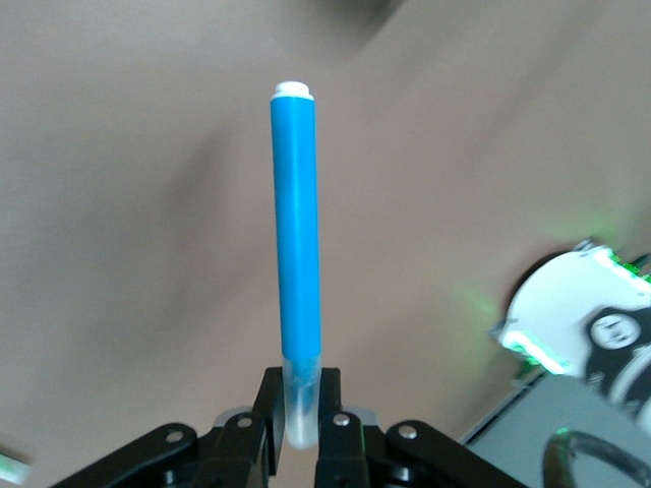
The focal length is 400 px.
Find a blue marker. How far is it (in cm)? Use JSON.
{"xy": [298, 234], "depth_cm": 13.0}
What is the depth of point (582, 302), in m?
0.466
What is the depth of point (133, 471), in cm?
9.4
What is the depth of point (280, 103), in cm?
12.0
